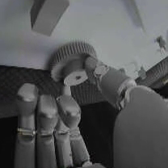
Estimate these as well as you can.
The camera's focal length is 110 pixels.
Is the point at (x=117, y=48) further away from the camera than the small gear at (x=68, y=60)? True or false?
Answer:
true
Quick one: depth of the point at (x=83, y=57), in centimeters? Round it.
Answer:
13 cm
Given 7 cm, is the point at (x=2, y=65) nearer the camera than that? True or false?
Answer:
false
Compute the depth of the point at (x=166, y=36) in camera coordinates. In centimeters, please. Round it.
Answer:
17 cm
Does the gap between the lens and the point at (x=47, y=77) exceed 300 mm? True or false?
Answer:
false
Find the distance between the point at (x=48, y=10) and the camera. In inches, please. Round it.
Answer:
2 in
